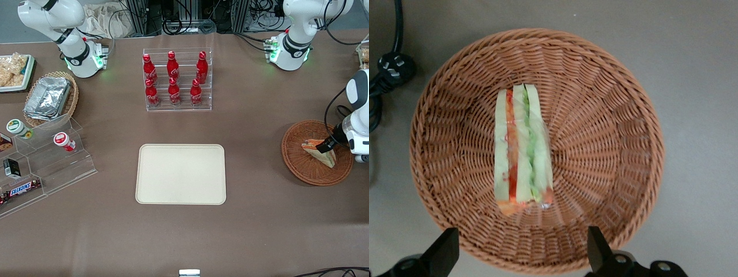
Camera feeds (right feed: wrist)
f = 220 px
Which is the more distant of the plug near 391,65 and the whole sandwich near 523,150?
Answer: the plug
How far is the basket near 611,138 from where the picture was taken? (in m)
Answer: 0.29 metres
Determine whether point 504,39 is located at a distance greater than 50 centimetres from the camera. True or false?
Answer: false
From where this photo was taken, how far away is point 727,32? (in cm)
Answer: 27 centimetres
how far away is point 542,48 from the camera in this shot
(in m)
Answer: 0.25 metres
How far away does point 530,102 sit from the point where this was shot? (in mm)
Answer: 248 millimetres
